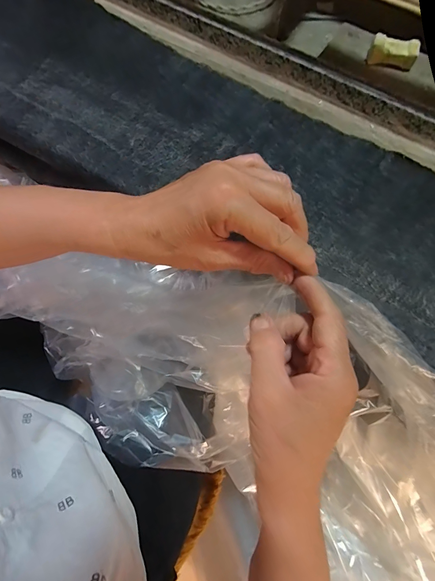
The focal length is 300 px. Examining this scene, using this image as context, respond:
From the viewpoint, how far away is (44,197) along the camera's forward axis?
0.24m

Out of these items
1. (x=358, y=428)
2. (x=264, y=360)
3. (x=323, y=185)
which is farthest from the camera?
(x=358, y=428)

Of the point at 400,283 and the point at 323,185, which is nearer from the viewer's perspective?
the point at 400,283

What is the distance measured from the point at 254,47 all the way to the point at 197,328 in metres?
0.34

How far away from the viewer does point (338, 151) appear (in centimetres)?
32.5

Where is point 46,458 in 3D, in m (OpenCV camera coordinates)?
(-0.158, 0.155, 0.274)

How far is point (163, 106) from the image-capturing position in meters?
0.35

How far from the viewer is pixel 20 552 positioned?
196 millimetres

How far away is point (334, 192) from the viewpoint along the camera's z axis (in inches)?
12.35

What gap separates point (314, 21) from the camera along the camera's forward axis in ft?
1.25

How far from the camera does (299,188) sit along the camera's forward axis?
0.32 m

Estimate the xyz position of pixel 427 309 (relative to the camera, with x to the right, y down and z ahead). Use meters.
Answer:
(0.197, 0.018, 0.279)

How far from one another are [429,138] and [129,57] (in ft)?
1.20

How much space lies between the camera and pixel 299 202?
0.20m

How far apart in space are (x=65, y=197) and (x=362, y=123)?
12.86 inches

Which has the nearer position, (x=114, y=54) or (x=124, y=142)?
(x=124, y=142)

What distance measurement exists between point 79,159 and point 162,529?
457 millimetres

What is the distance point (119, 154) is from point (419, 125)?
0.33 metres

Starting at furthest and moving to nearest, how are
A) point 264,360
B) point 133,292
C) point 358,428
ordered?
point 358,428 > point 133,292 > point 264,360

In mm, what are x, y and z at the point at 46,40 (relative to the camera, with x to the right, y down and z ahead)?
(-218, -320, 380)

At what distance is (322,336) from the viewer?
0.19m

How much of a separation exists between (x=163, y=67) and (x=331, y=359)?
15.28 inches

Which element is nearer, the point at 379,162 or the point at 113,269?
the point at 379,162
